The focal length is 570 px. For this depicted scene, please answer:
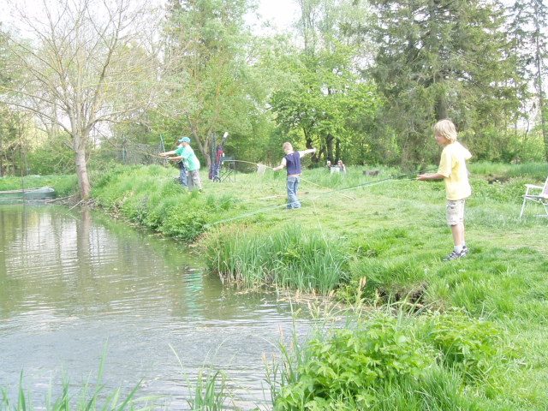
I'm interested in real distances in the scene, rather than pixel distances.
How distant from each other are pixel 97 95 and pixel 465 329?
21621 mm

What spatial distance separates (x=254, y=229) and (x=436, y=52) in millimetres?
16338

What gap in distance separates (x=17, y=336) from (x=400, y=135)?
20.3 meters

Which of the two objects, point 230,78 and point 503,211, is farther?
point 230,78

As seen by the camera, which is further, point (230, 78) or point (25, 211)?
point (230, 78)

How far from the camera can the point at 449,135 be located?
688 cm

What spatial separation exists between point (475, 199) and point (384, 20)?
47.0 ft

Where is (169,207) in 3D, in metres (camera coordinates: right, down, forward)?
(-2.79, 0.06, 15.17)

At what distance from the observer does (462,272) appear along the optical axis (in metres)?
6.32

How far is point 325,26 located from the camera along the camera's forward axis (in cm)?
4416

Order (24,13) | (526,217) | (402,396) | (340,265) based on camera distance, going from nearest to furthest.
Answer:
(402,396), (340,265), (526,217), (24,13)

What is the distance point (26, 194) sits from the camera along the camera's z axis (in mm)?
30453

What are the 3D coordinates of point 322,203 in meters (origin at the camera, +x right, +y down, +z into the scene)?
(1.18, -0.05, 13.97)

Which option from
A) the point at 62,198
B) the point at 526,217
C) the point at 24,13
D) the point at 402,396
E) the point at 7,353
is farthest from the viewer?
the point at 62,198

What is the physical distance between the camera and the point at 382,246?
8180 mm

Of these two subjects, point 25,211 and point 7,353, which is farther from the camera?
point 25,211

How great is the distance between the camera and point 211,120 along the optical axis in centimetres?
3475

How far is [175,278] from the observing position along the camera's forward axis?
9.18 m

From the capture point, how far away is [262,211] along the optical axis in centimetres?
1243

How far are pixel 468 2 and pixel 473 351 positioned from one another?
2279 cm

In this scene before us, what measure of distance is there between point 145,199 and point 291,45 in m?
24.5

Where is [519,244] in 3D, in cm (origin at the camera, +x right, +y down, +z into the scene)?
(322, 51, 749)

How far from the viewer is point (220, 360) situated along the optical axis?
5.16 metres
